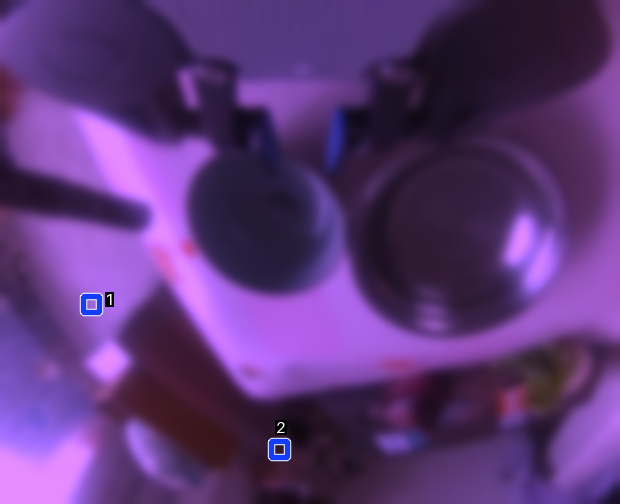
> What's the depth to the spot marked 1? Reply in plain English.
The spot marked 1 has a depth from the camera of 52.9 inches.
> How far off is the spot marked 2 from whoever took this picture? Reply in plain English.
The depth at the spot marked 2 is 50.0 inches.
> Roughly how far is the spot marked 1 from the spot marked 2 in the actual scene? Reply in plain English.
The Euclidean distance from the spot marked 1 to the spot marked 2 measures 47.5 inches.
